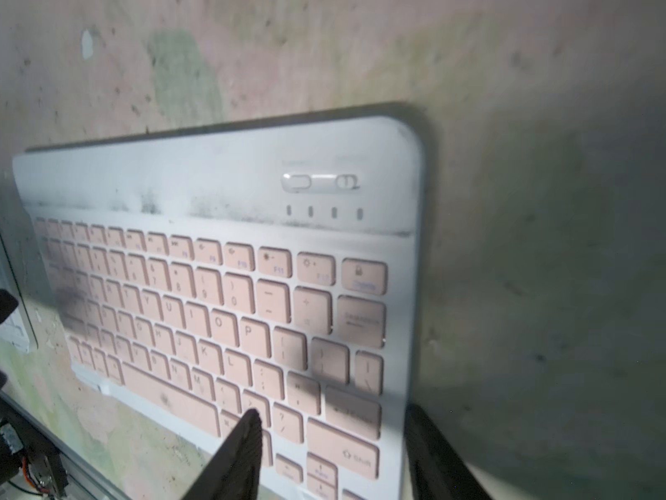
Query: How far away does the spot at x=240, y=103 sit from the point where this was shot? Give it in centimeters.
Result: The spot at x=240, y=103 sits about 9.7 cm away.
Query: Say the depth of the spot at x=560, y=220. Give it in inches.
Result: The depth is 2.6 in.
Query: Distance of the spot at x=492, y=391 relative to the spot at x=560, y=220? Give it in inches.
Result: My estimate is 1.9 in.
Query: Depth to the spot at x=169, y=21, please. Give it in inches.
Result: Its depth is about 4.0 in.
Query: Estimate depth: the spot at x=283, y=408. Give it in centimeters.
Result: That's 11.3 cm.
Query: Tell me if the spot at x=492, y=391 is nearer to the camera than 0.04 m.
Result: No
